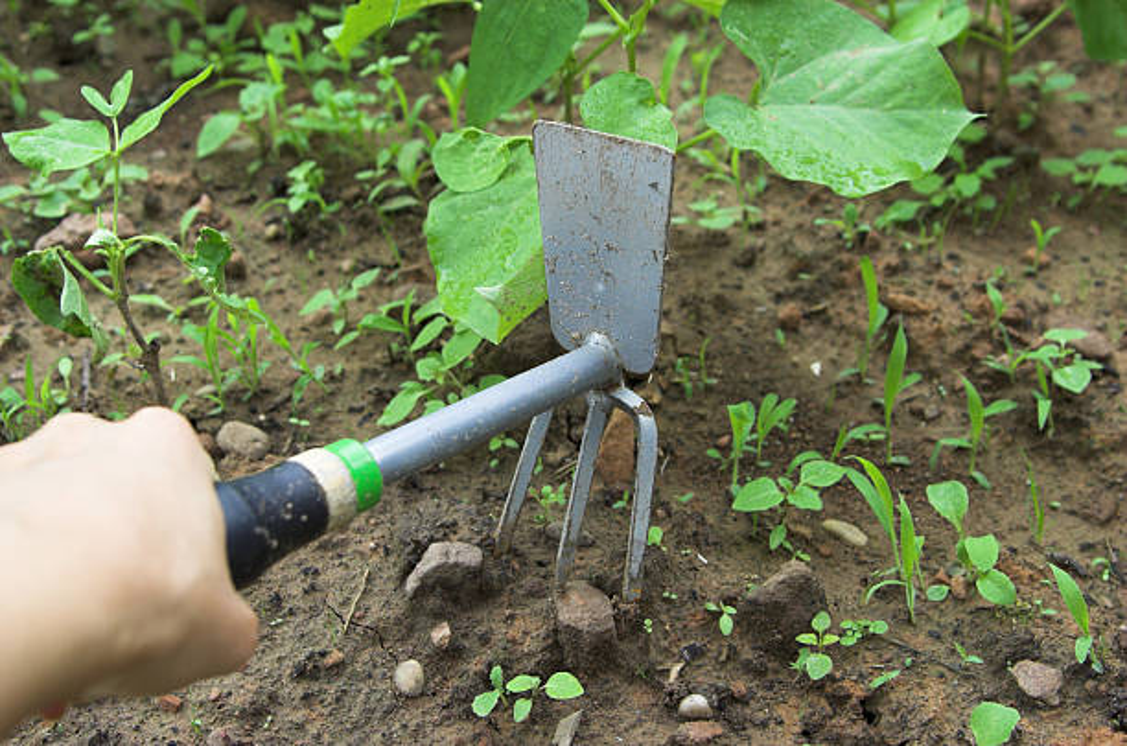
Seen from the camera, the black rubber grip lies at a depth of 55.9 cm.
The broad green leaf @ (x=488, y=251) lies at roughly 75.5 cm from the camera.
Of the two, the garden tool and the point at (x=161, y=555), the one nearest the camera is the point at (x=161, y=555).
Between the metal tine @ (x=639, y=487) and the broad green leaf @ (x=488, y=251), the distance is 14.0 cm.
